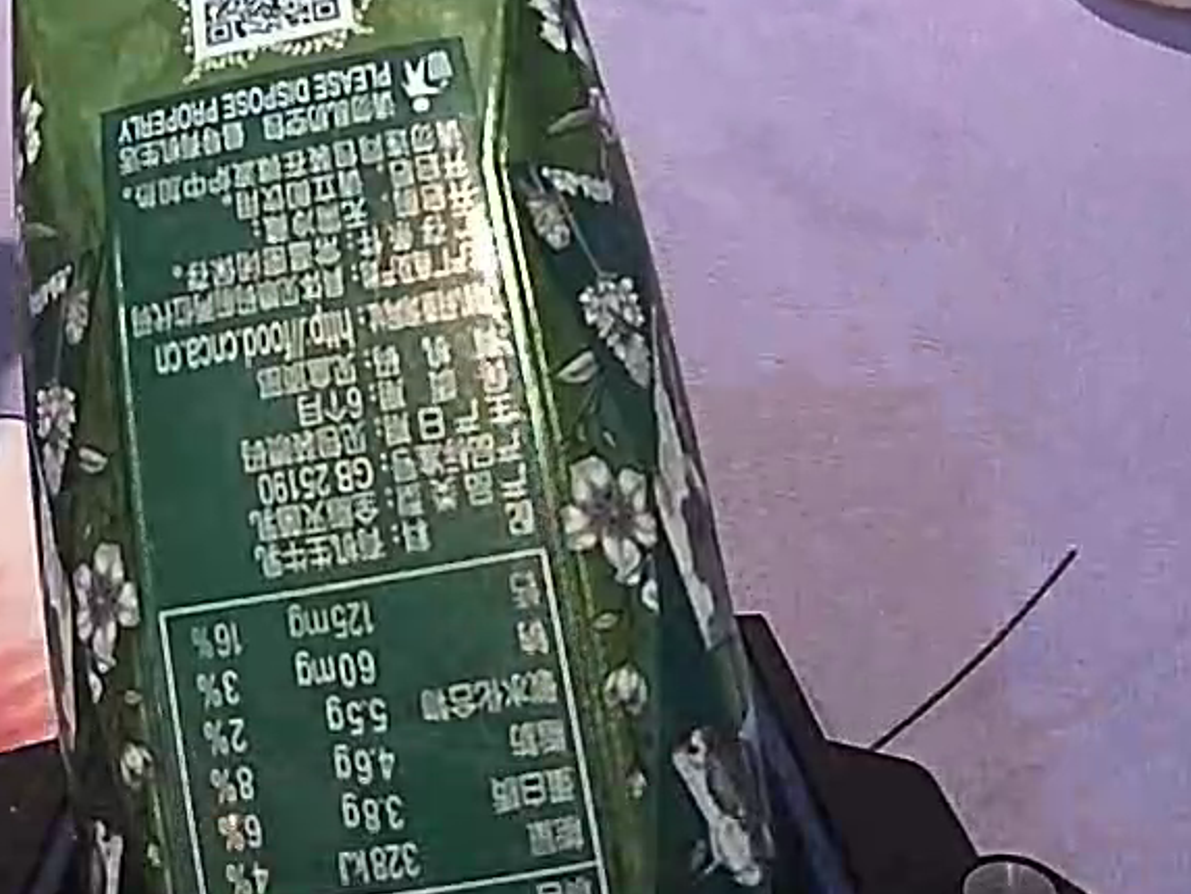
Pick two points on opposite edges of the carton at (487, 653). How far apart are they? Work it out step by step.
Actual size ≈ 4.3 cm
Endpoints: (64, 738), (733, 604)
Size in the image = √((733 − 64)² + (738 − 604)²) = 682 px
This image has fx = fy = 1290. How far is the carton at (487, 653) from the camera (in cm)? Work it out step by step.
Distance = focal length × actual size ÷ size in the image = 1290 × 4.3 ÷ 682 = 8.1 cm
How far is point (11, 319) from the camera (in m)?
0.236
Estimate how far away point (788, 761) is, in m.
0.085
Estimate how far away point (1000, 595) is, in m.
0.198
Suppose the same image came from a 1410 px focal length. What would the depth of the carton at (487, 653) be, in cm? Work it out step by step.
Distance = focal length × actual size ÷ size in the image = 1410 × 4.3 ÷ 682 = 8.9 cm
